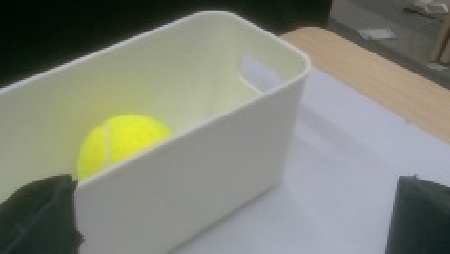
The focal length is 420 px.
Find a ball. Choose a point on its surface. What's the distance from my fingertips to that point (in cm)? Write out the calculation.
Where the fingertips would meet: pixel (228, 193), depth: about 11.2 cm
Ball: pixel (121, 142), depth: about 24.7 cm
Forward = object depth - fingertip depth = 24.7 - 11.2 = 13.5 cm
Right of the fingertips: about -5.3 cm
Down from the fingertips: about -2.3 cm
Straight-line distance = sqrt(forward^2 + right^2 + down^2) = sqrt(13.5^2 + (-5.3)^2 + (-2.3)^2) = 14.7 cm
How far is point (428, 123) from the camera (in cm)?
37.4
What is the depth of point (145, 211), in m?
0.22
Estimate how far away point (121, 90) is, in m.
0.28
